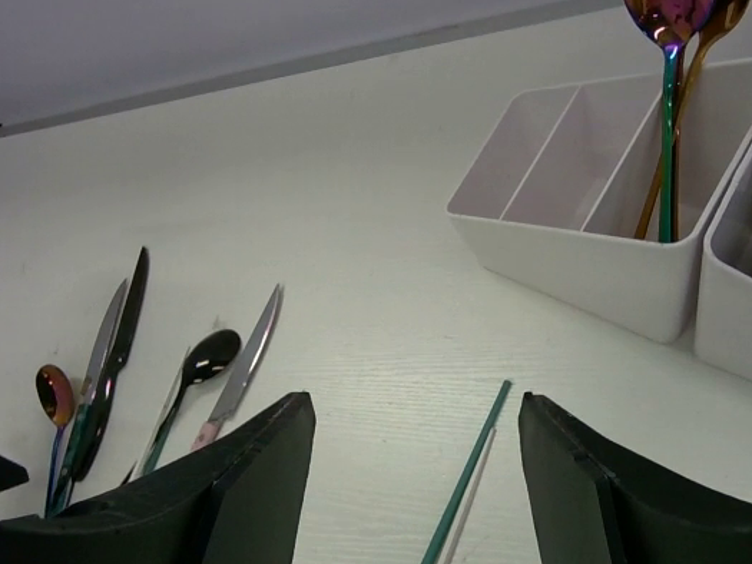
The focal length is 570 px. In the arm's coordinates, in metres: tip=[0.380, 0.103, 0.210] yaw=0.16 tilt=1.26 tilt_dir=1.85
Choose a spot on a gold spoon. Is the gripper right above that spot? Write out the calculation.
Gold spoon: pixel (725, 15)
Going straight down, the gripper lands at: (544, 488)
Gap right in the image ≈ 0.113 m
Gap up in the image ≈ 0.171 m
Image right, in the arm's axes = (cos(yaw), sin(yaw)) = (cos(0.16), sin(0.16)) = (0.987, 0.159)
Image up, in the arm's axes = (-sin(yaw), cos(yaw)) = (-0.159, 0.987)
Move = gap right × image right + gap up × image up = 0.113 × (0.987, 0.159) + 0.171 × (-0.159, 0.987) = (0.084, 0.187) m
New position = tip + move = (0.380, 0.103) + (0.084, 0.187) = (0.464, 0.290) m
Length of the move = √(0.084² + 0.187²) = 0.205 m
Lined up (within 0.02 m)? 0.205 ≥ 0.02, so no
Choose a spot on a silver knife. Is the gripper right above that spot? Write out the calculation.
Silver knife: pixel (244, 365)
Going straight down, the gripper lands at: (544, 488)
Gap right in the image ≈ -0.221 m
Gap up in the image ≈ 0.099 m
Image right, in the arm's axes = (cos(yaw), sin(yaw)) = (cos(0.16), sin(0.16)) = (0.987, 0.159)
Image up, in the arm's axes = (-sin(yaw), cos(yaw)) = (-0.159, 0.987)
Move = gap right × image right + gap up × image up = -0.221 × (0.987, 0.159) + 0.099 × (-0.159, 0.987) = (-0.234, 0.063) m
New position = tip + move = (0.380, 0.103) + (-0.234, 0.063) = (0.146, 0.166) m
Length of the move = √((-0.234)² + 0.063²) = 0.242 m
Lined up (within 0.02 m)? 0.242 ≥ 0.02, so no
